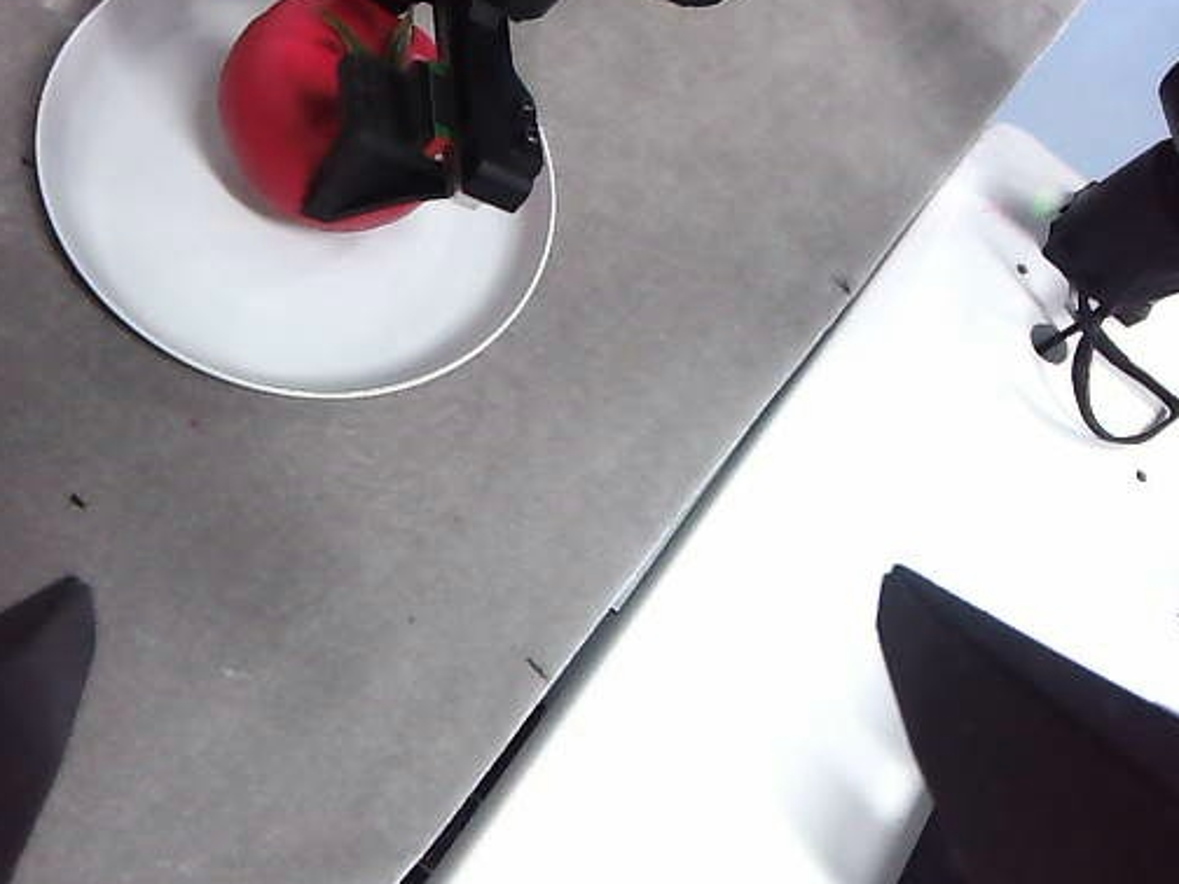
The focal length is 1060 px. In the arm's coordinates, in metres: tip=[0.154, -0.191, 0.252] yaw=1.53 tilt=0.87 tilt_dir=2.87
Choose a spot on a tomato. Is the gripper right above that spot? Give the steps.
Tomato: at (277, 85)
Where the gripper would land: (295, 790)
Error right in the image ≈ -0.029 m
Error up in the image ≈ 0.205 m
Image right, in the arm's axes = (cos(yaw), sin(yaw)) = (cos(1.53), sin(1.53)) = (0.041, 0.999)
Image up, in the arm's axes = (-sin(yaw), cos(yaw)) = (-0.999, 0.041)
Move = error right × image right + error up × image up = -0.029 × (0.041, 0.999) + 0.205 × (-0.999, 0.041) = (-0.206, -0.021) m
New position = tip + move = (0.154, -0.191) + (-0.206, -0.021) = (-0.052, -0.212) m
Distance to move = √((-0.206)² + (-0.021)²) = 0.207 m
Lined up (within 0.02 m)? 0.207 ≥ 0.02, so no
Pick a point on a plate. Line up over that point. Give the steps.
Plate: at (277, 307)
Where the gripper would land: (295, 790)
Error right in the image ≈ -0.020 m
Error up in the image ≈ 0.156 m
Image right, in the arm's axes = (cos(yaw), sin(yaw)) = (cos(1.53), sin(1.53)) = (0.041, 0.999)
Image up, in the arm's axes = (-sin(yaw), cos(yaw)) = (-0.999, 0.041)
Move = error right × image right + error up × image up = -0.020 × (0.041, 0.999) + 0.156 × (-0.999, 0.041) = (-0.157, -0.014) m
New position = tip + move = (0.154, -0.191) + (-0.157, -0.014) = (-0.003, -0.205) m
Distance to move = √((-0.157)² + (-0.014)²) = 0.158 m
Lined up to begin with (within 0.02 m)? 0.158 ≥ 0.02, so no
